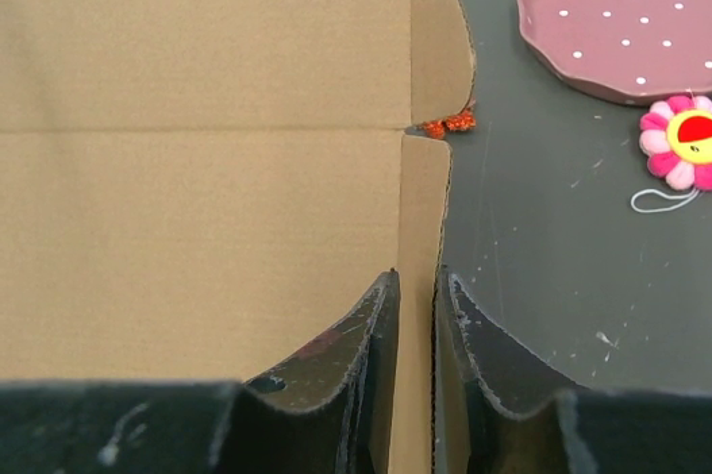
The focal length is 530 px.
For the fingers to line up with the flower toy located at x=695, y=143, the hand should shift 172 mm right.
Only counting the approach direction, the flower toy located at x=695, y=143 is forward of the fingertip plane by 168 mm.
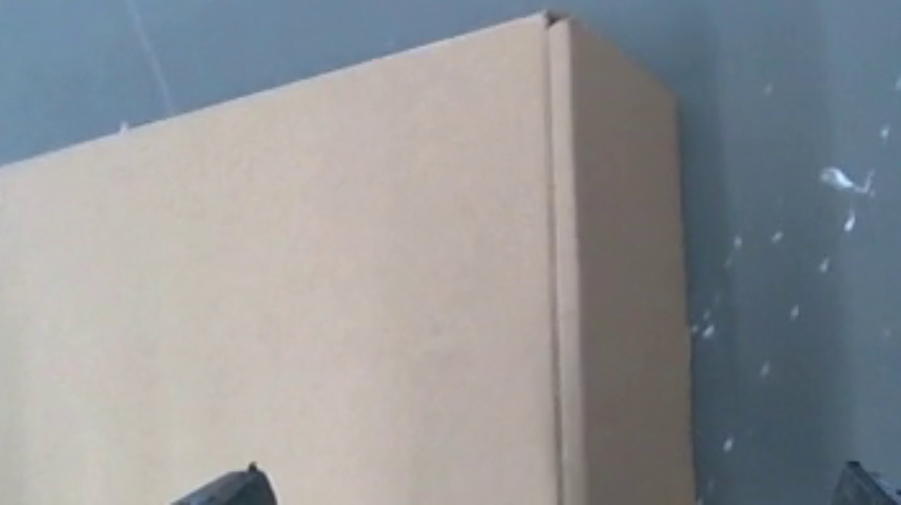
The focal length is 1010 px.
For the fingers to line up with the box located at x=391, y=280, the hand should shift 38 mm left.
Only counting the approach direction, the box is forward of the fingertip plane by 79 mm.
